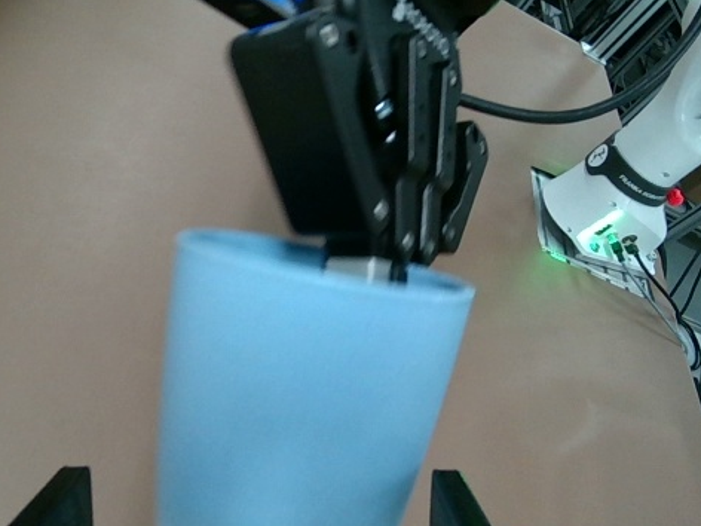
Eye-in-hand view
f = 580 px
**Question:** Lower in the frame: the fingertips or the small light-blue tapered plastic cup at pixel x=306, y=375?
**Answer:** the fingertips

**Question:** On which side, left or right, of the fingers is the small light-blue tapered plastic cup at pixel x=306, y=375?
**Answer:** right

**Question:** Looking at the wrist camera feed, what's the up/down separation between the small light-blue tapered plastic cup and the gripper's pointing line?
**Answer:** up 1.3 inches

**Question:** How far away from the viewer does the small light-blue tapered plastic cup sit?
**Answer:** 6.0 inches

